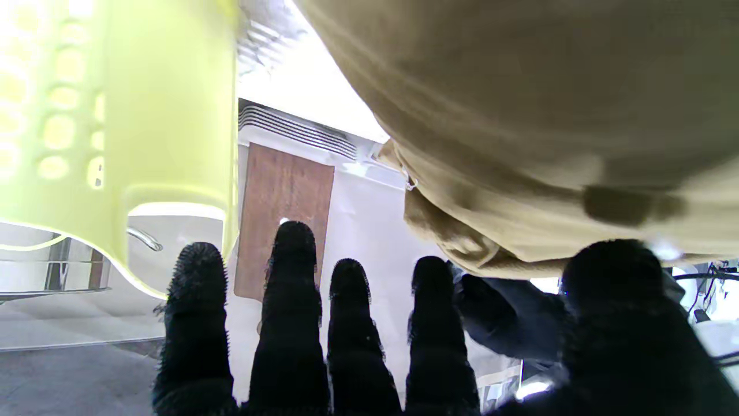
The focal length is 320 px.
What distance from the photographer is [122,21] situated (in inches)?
6.72

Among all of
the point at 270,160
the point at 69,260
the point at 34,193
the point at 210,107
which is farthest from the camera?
the point at 270,160

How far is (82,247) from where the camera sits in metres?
0.365

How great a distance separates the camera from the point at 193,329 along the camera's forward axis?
91 millimetres

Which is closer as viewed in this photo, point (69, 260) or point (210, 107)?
point (210, 107)

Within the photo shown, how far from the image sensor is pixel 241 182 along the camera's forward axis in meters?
0.484

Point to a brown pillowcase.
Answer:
(519,104)

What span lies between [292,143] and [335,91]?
0.556ft

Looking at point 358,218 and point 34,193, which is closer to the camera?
point 34,193

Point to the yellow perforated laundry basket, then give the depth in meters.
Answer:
(115,115), 0.168 meters

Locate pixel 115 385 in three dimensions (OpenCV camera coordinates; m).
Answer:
(-0.298, 0.210, 0.379)

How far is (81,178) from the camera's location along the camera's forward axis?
0.157m

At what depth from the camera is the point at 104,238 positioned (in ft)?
0.530

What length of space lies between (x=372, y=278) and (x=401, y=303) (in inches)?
4.32

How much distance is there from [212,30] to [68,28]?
85 millimetres

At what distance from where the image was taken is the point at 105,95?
16.4cm

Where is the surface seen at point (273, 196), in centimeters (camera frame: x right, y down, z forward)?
(-14.2, -2.5, 51.6)

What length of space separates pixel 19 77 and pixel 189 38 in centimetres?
9.0

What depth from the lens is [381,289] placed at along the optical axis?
0.668m
